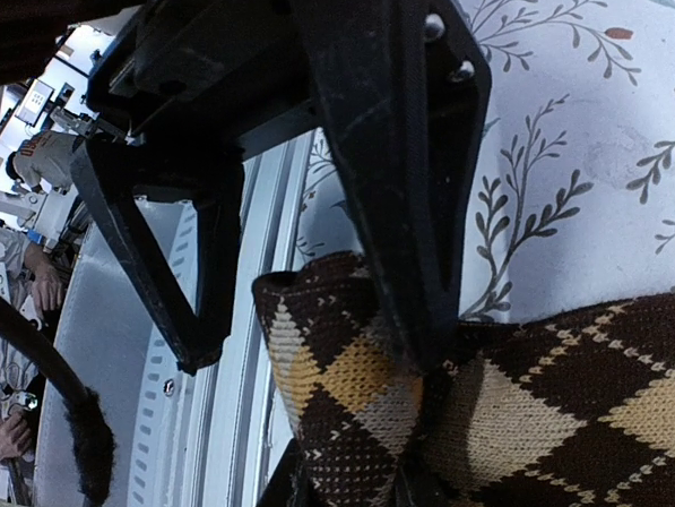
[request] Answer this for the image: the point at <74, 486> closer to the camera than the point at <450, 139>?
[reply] no
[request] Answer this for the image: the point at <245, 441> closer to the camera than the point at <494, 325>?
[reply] no
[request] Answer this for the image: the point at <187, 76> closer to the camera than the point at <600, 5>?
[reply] yes
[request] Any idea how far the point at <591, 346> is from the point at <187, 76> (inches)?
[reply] 4.3 in
